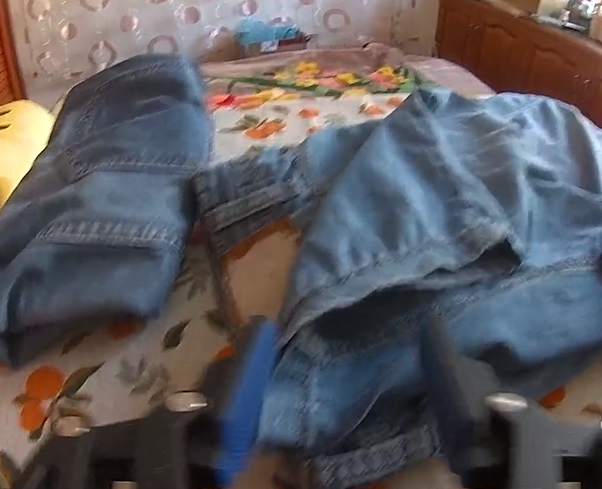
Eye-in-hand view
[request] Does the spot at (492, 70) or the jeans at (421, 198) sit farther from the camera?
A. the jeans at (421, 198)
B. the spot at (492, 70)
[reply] B
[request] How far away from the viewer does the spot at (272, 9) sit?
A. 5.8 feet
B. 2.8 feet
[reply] A
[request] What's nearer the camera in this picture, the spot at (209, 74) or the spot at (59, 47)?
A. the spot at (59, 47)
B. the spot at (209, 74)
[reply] B
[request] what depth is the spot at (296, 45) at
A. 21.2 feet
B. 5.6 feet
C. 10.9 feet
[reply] B
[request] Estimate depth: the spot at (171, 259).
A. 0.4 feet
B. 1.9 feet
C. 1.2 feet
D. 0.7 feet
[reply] D
